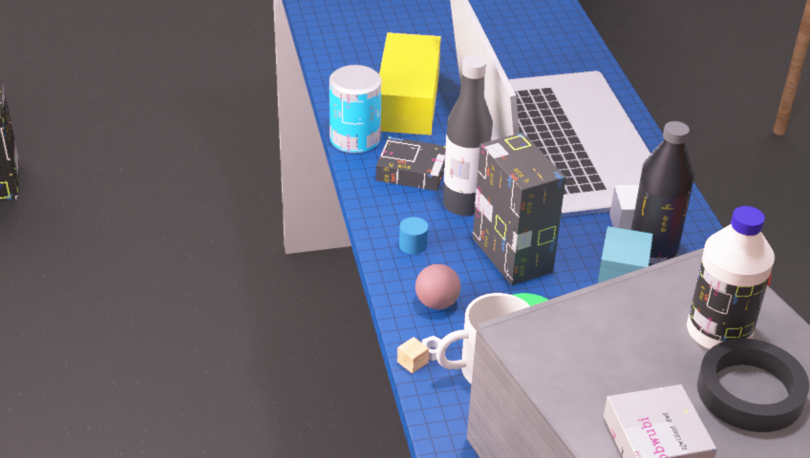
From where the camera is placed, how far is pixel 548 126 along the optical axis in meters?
1.899

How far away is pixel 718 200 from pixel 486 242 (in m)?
1.300

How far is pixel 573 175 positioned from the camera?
1809 mm

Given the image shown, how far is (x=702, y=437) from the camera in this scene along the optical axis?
3.876 ft

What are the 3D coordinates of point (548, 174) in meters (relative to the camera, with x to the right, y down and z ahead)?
(0.177, -0.068, 1.566)

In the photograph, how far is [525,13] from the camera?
2181 millimetres

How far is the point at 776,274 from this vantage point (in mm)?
2643

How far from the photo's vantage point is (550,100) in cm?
195.4

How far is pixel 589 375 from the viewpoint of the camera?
1.280m

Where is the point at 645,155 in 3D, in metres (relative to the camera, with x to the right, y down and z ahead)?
(0.350, -0.108, 1.851)

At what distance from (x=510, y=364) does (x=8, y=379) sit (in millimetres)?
1367

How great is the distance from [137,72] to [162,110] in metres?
0.187

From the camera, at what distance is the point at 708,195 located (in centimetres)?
284.5

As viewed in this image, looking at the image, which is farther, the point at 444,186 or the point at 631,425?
the point at 444,186

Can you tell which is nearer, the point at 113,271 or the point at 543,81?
the point at 543,81

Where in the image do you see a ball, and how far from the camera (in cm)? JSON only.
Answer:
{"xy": [437, 286], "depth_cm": 156.6}

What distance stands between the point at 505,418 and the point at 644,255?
35.7 cm

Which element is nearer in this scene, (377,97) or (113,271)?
(377,97)
